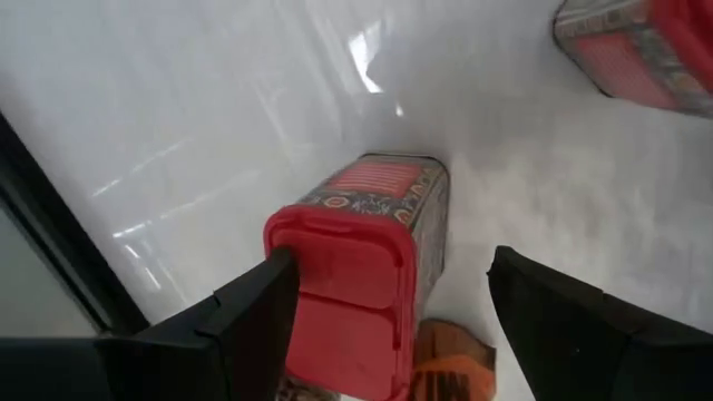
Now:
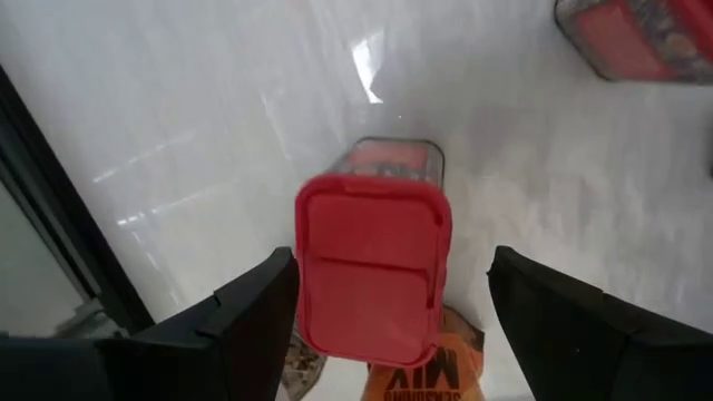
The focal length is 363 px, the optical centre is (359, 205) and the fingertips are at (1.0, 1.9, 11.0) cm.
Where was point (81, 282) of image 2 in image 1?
[83, 302]
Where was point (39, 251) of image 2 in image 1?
[35, 271]
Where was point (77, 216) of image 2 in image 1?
[71, 233]
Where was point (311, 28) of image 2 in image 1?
[304, 23]
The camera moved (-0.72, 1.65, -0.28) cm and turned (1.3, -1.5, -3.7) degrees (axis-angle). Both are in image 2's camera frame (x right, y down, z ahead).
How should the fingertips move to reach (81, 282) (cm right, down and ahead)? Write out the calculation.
Same point in image 1: (83, 302)
Lens distortion: small
With the camera's turn undone = (83, 302) rotated by (-1.3, 1.5, 3.7) degrees = (90, 291)
Disparity in x = 90 - 81 = 9 px, too small to triangulate
Depth: about 22.7 cm
Right of the camera: about -17.7 cm
Down from the camera: about 4.9 cm
From the fingertips = (right, down, depth) - fingertips = (-17.7, 4.9, 22.7) - (1.0, 1.9, 11.0) = (-18.7, 3.0, 11.7) cm
Between the fingers? no
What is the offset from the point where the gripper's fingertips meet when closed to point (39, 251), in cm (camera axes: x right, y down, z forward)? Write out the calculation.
Same point in image 1: (35, 271)
Lens distortion: small
With the camera's turn undone = (35, 271) rotated by (-1.3, 1.5, 3.7) degrees = (47, 258)
Disparity in x = 47 - 39 = 8 px, too small to triangulate
Depth: about 22.4 cm
Right of the camera: about -20.1 cm
Down from the camera: about 2.9 cm
From the fingertips = (right, down, depth) - fingertips = (-20.1, 2.9, 22.4) - (1.0, 1.9, 11.0) = (-21.1, 1.0, 11.4) cm
Between the fingers? no
